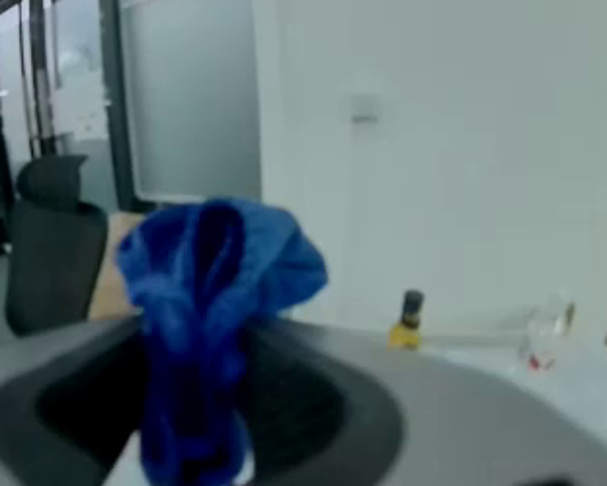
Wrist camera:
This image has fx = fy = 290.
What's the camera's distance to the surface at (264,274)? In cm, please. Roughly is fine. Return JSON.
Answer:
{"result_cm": 10}
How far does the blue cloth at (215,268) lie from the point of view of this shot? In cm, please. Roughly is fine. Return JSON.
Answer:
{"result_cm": 9}
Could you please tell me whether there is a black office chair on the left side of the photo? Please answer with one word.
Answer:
Yes
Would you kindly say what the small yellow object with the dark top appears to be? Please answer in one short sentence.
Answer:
It appears to be a small bottle.
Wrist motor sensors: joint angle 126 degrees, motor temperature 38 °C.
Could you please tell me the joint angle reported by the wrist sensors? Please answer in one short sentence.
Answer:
The joint angle is 126 degrees.
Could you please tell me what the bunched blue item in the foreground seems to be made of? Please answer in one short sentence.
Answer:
It seems to be made of soft fabric.
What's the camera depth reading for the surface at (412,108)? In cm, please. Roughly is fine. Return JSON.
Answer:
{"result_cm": 96}
